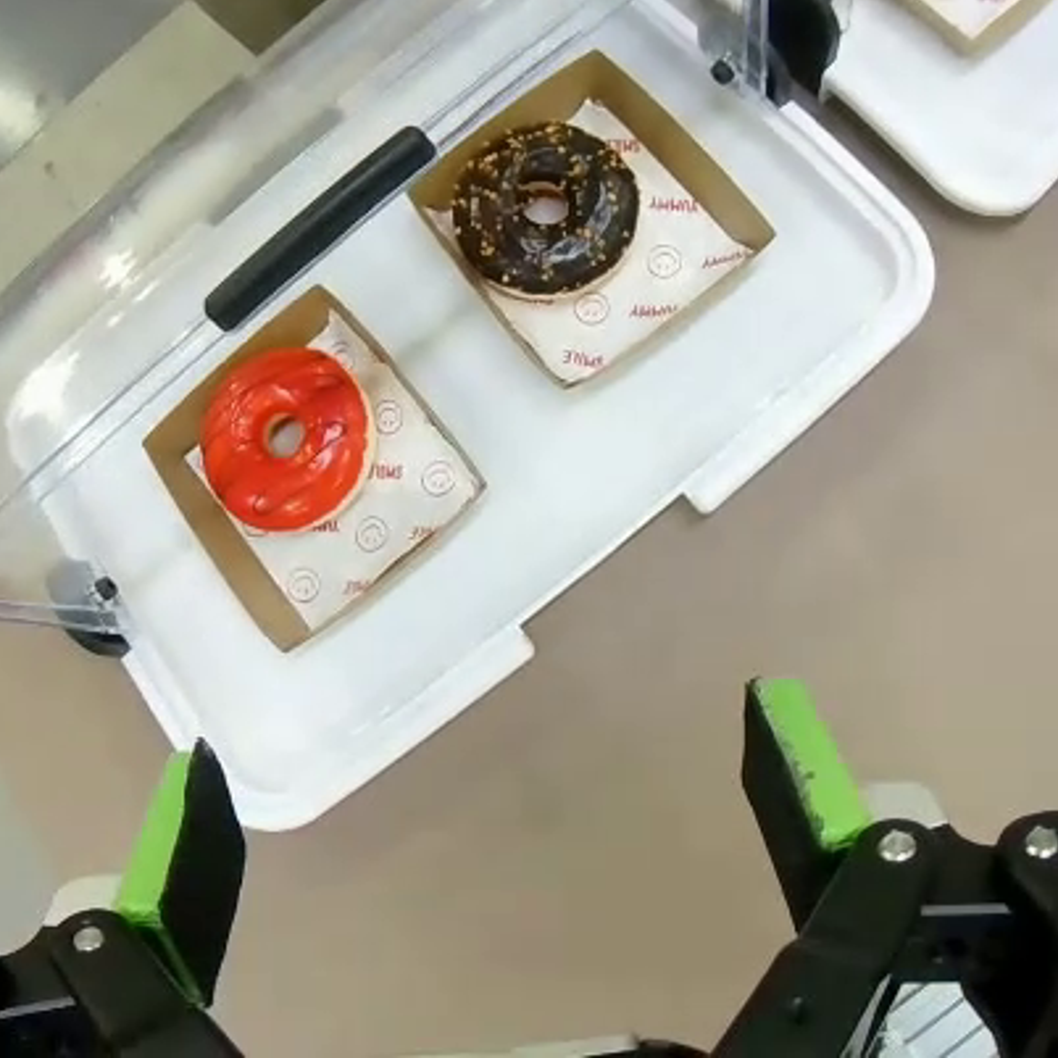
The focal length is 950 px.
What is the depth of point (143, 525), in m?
0.48
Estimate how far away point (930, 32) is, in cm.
43.5
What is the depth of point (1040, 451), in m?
0.40
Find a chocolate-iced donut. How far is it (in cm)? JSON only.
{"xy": [543, 161], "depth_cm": 45.3}
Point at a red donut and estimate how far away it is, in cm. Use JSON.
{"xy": [269, 485], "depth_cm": 45.2}
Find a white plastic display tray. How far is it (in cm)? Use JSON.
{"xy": [580, 464], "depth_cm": 44.7}
